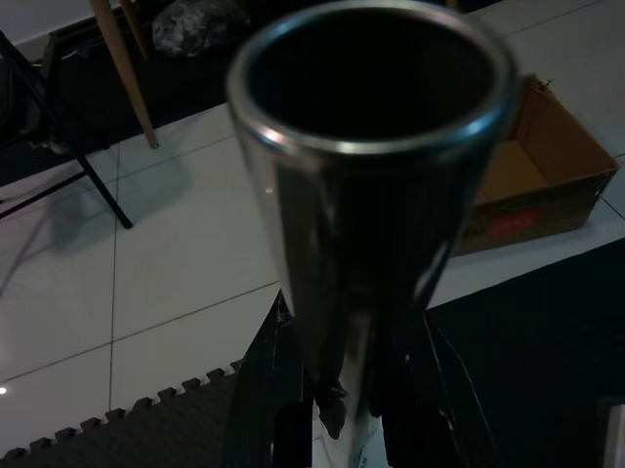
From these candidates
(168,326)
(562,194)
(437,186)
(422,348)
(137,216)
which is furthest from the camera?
(137,216)

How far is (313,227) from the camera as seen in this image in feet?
0.18

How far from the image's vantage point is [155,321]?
0.95 m

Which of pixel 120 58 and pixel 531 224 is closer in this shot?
pixel 531 224

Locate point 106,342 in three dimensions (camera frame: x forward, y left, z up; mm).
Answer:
(945, 502, -247)

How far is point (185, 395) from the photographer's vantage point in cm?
82.2

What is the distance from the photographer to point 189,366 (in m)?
0.87

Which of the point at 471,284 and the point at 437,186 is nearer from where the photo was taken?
the point at 437,186

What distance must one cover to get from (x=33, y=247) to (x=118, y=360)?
1.792 ft

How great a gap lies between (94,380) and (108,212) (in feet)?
1.71

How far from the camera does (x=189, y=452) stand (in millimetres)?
761

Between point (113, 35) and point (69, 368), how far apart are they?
89.0 centimetres

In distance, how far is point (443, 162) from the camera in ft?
0.15

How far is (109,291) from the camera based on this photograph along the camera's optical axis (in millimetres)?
1027

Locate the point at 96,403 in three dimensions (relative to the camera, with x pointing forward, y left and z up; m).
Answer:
(0.869, 0.485, -0.361)

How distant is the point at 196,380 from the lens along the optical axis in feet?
2.74

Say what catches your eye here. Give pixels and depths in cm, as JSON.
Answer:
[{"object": "dustpan handle", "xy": [366, 185], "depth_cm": 4.9}]

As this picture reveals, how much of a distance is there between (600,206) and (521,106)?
0.949ft
